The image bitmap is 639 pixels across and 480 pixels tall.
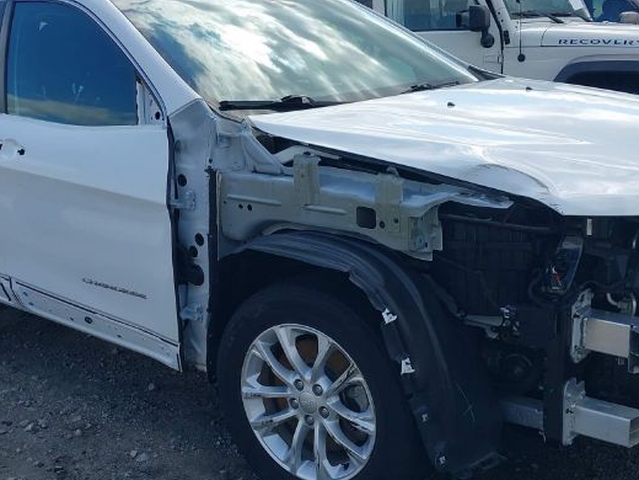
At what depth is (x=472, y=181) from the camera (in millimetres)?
3059

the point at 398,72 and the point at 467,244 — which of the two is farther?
the point at 398,72

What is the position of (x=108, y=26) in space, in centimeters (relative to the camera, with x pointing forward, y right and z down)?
(408, -91, -92)

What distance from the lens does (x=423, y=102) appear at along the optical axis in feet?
13.4

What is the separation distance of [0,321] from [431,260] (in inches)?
150

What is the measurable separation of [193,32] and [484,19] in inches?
205

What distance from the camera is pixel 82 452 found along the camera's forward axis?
424cm

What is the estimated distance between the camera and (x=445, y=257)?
10.6 feet

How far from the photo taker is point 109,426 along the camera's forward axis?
448 cm

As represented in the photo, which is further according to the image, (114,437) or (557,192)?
(114,437)

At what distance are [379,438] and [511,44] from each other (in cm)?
648

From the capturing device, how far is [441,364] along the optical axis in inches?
123

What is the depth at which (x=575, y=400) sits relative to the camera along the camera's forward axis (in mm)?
3104

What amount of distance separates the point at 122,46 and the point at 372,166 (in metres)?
1.32

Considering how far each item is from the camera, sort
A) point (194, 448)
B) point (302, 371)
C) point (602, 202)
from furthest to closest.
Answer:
point (194, 448)
point (302, 371)
point (602, 202)

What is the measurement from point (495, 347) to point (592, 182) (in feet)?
2.26

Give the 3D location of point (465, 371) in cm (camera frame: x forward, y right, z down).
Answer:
(321, 50, 45)

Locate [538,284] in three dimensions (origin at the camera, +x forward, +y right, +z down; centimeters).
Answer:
(308, 71, 15)

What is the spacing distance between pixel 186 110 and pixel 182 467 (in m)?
1.52

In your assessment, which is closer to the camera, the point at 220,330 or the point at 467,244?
the point at 467,244

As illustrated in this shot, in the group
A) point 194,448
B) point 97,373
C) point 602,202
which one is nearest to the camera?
point 602,202

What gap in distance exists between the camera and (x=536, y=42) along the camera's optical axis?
29.1ft

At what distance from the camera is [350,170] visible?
11.1 feet
